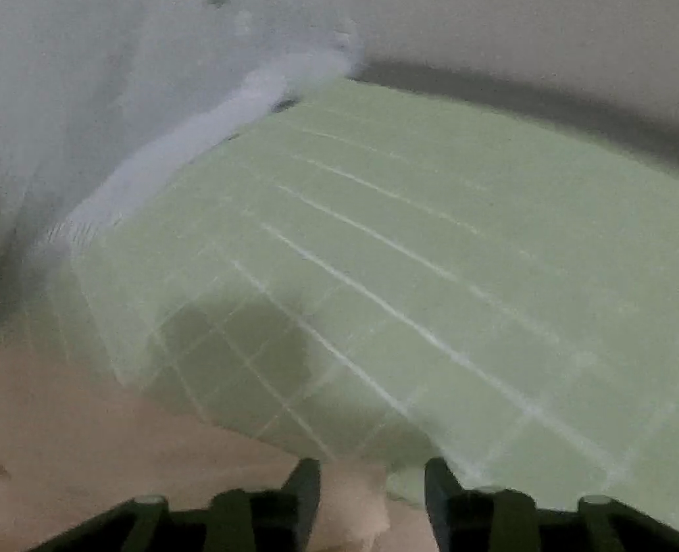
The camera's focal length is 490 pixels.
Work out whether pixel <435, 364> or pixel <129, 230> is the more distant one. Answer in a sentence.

Pixel <129, 230> is deeper.

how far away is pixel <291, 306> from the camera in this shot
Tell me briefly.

Depth: 240 millimetres.

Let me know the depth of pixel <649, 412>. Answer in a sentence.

It's roughly 138 millimetres from the lens.

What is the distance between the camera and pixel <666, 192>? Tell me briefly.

Somewhere near 214 millimetres.

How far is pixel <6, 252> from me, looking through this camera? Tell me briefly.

Looks like 422 millimetres.

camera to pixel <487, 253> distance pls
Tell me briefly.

About 223 millimetres.

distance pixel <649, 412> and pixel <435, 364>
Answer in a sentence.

They're about 84 millimetres apart.

